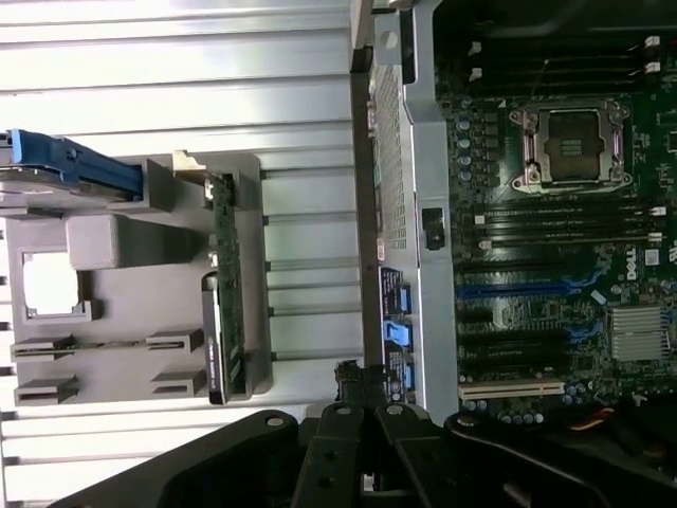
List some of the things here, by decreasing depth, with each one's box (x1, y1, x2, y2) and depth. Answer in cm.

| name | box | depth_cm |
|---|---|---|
| silver heat sink | [610, 306, 670, 362] | 34.4 |
| open computer case | [352, 0, 677, 425] | 34.4 |
| green motherboard | [438, 37, 677, 424] | 34.4 |
| gray rectangular block | [151, 370, 206, 398] | 33.4 |
| gray rectangular block | [146, 329, 204, 353] | 33.4 |
| gray rectangular block | [15, 376, 78, 405] | 33.3 |
| gray rectangular block | [66, 215, 199, 271] | 21.6 |

